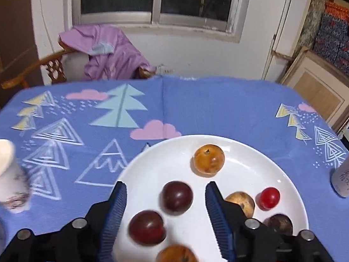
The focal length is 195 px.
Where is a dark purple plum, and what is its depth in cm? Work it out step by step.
Pixel: (177, 196)
Opposite edges: (160, 198), (193, 198)
Apparent size = 193 - 160 = 33 px
Actual size ~ 3.8 cm
Depth = focal length * actual size / apparent size = 195 * 3.8 / 33 = 22.5 cm
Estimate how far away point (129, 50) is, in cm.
84.1
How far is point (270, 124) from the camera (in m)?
0.399
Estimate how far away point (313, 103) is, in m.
1.021
